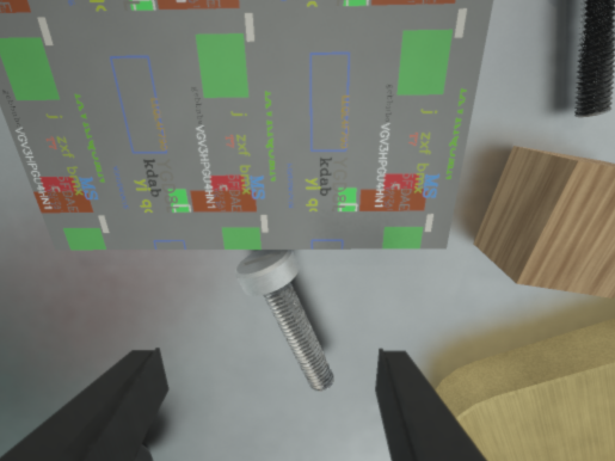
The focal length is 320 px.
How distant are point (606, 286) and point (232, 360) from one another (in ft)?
0.64

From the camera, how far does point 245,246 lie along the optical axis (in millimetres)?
152

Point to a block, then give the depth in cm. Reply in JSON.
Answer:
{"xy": [573, 220], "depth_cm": 12.1}

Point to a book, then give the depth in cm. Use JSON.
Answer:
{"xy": [235, 99], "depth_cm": 12.9}

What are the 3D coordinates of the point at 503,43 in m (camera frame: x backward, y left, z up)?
(-0.137, -0.079, 0.075)

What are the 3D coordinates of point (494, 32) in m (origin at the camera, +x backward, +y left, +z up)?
(-0.135, -0.075, 0.079)

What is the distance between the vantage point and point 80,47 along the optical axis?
0.12m

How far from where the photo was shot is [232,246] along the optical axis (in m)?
0.15

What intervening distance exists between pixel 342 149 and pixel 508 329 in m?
0.15

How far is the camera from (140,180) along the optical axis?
14.2 centimetres

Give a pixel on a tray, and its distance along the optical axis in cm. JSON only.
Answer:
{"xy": [590, 425], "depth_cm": 21.4}

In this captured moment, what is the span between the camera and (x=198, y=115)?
132 mm

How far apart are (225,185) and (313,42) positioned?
65 millimetres

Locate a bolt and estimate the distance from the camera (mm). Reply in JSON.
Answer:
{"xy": [286, 309], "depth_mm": 161}

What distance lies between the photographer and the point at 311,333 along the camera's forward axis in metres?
0.17

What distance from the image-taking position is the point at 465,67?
0.406ft

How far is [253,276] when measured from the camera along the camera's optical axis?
0.475 feet
